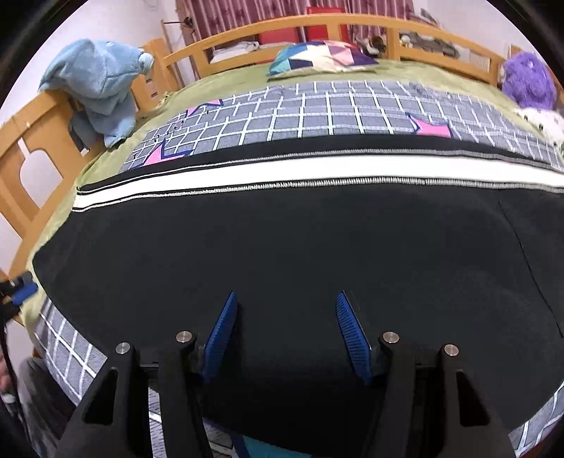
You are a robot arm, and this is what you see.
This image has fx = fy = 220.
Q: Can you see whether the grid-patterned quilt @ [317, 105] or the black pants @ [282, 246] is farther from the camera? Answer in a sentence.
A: Of the two, the grid-patterned quilt @ [317, 105] and the black pants @ [282, 246], the farther is the grid-patterned quilt.
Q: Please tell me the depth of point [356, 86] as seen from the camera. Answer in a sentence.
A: From where the picture was taken, point [356, 86] is about 391 mm away.
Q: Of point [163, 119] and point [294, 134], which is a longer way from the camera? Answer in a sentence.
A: Between point [163, 119] and point [294, 134], the more distant from the lens is point [163, 119].
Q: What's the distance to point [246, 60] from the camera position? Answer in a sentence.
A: Point [246, 60] has a depth from the camera of 762 mm.
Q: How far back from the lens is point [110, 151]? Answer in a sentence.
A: The photo places point [110, 151] at a depth of 513 mm.
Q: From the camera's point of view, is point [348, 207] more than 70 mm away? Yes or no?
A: yes
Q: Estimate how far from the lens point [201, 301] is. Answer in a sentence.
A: Point [201, 301] sits 138 mm from the camera.
